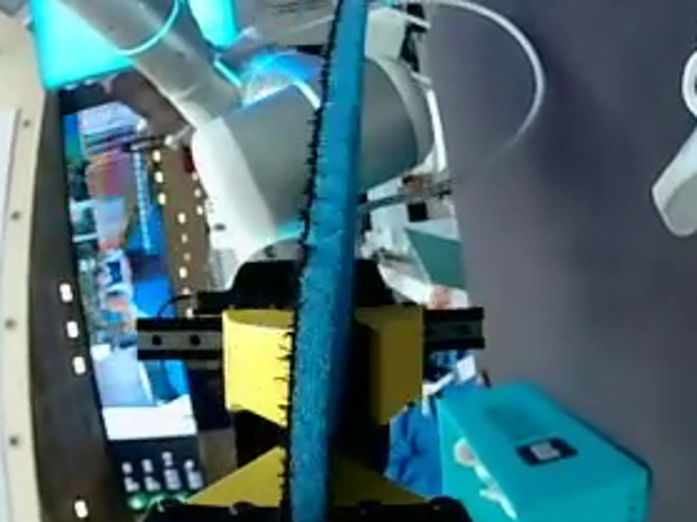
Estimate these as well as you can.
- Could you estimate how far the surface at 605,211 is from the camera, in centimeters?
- about 46.3 centimeters
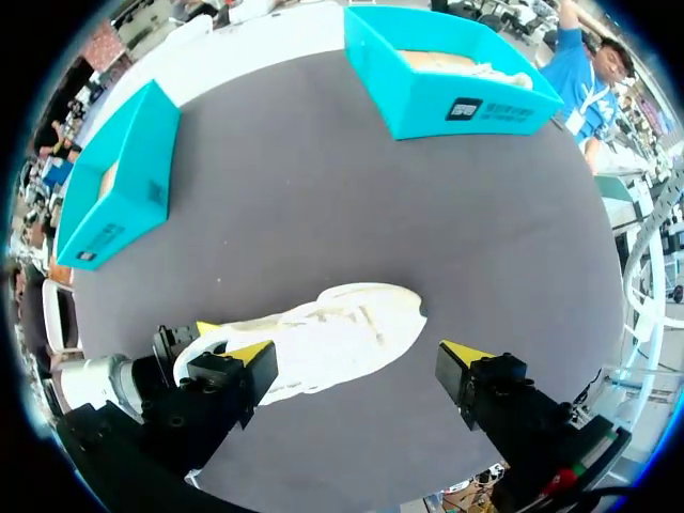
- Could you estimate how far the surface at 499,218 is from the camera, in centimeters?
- about 30.8 centimeters
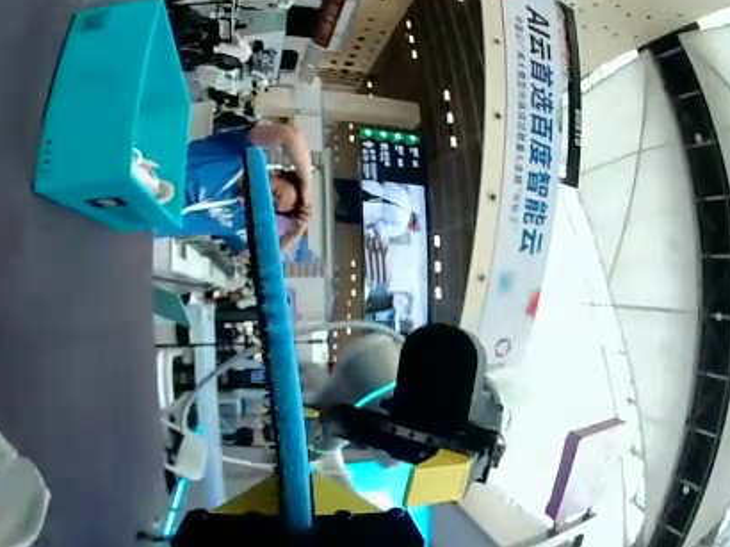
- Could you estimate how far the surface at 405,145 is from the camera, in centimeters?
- about 737.6 centimeters
